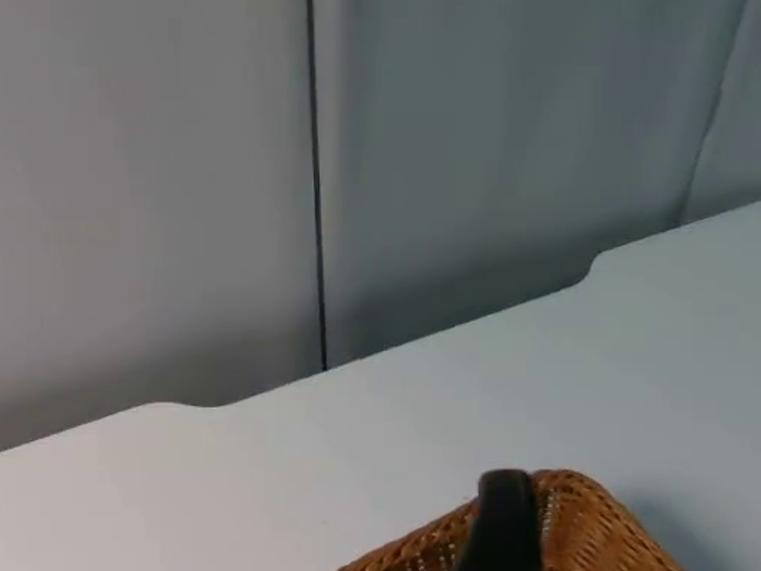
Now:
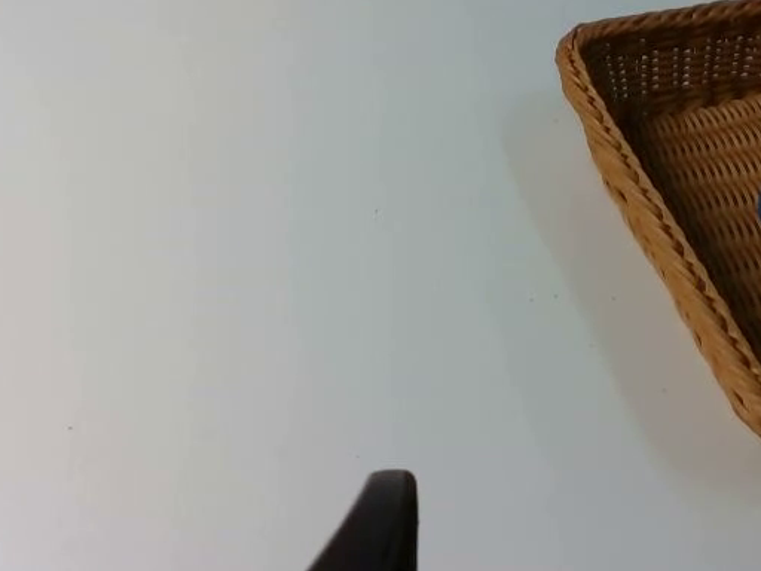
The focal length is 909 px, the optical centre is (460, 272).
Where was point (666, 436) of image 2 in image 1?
out of view
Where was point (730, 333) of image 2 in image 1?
out of view
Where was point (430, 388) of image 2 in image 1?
out of view
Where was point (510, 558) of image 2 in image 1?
out of view
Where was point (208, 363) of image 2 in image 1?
out of view
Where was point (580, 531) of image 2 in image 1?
out of view
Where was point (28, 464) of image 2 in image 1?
out of view
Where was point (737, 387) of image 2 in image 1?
out of view
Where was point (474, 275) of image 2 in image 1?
out of view
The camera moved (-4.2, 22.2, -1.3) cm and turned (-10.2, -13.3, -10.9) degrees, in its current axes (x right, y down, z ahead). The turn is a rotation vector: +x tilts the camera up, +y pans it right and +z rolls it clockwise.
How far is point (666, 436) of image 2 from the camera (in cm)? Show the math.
Same point in image 1: out of view, so can't triangulate
Estimated depth ≈ 45.1 cm
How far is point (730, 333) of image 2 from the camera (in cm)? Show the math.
Same point in image 1: out of view, so can't triangulate
Estimated depth ≈ 41.3 cm
